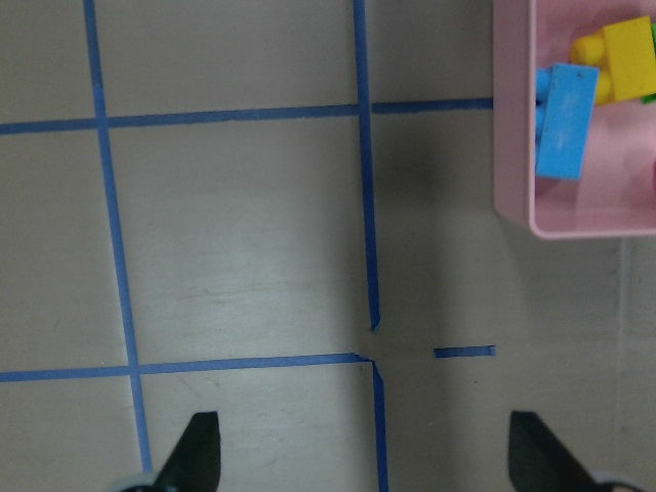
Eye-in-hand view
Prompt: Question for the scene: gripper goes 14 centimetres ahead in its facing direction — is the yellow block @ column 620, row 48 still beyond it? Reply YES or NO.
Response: YES

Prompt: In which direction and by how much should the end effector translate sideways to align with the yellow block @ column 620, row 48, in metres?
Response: Right 0.23 metres

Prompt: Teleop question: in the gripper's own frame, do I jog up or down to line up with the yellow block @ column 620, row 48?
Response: Up

